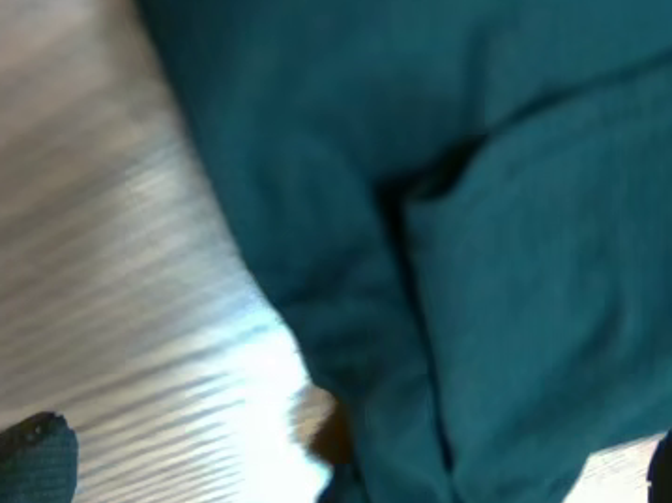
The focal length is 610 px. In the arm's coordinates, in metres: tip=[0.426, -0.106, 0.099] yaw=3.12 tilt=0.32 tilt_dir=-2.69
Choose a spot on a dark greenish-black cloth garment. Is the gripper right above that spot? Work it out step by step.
Dark greenish-black cloth garment: pixel (575, 113)
Spot straight below the gripper: (287, 283)
Offset right in the image: about 0.095 m
Offset up in the image: about 0.040 m
Image right, in the arm's axes = (cos(yaw), sin(yaw)) = (cos(3.12), sin(3.12)) = (-1.000, 0.022)
Image up, in the arm's axes = (-sin(yaw), cos(yaw)) = (-0.022, -1.000)
Move = offset right * image right + offset up * image up = 0.095 * (-1.000, 0.022) + 0.040 * (-0.022, -1.000) = (-0.096, -0.038) m
Goal = tip + move = (0.426, -0.106) + (-0.096, -0.038) = (0.330, -0.144) m
Length of the move = sqrt((-0.096)^2 + (-0.038)^2) = 0.103 m
Lined up (within 0.02 m)? 0.103 >= 0.02, so no
